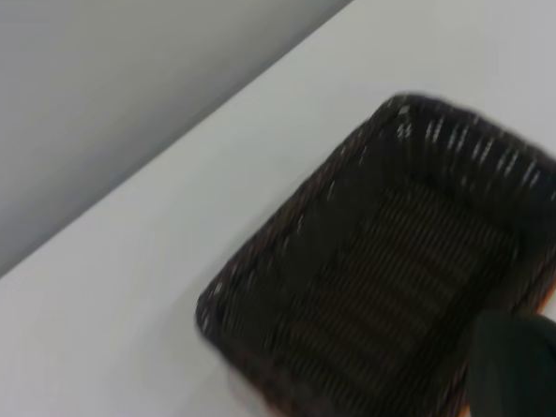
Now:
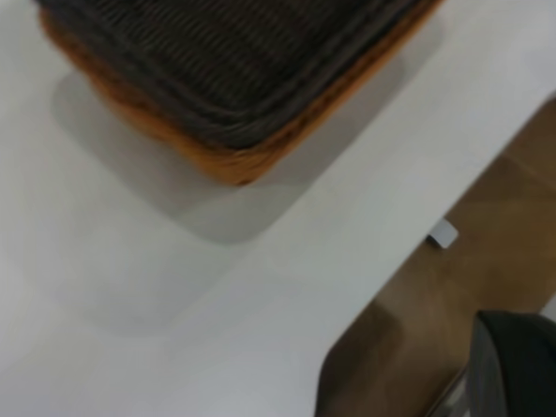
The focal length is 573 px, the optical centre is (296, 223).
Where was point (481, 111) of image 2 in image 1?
out of view
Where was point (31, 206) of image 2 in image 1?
out of view
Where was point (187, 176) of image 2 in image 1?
out of view
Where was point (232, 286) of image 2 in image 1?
out of view
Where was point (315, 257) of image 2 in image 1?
out of view
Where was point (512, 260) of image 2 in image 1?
out of view
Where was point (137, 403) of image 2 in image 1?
out of view
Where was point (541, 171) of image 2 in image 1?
out of view
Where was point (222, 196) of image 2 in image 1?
out of view
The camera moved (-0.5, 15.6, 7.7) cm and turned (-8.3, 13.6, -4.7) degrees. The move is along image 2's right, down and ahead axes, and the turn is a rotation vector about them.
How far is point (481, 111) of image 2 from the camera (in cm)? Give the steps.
In image 1: out of view, so can't triangulate
Estimated depth ≈ 45.4 cm
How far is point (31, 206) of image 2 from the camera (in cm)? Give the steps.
In image 1: out of view, so can't triangulate
Estimated depth ≈ 39.1 cm
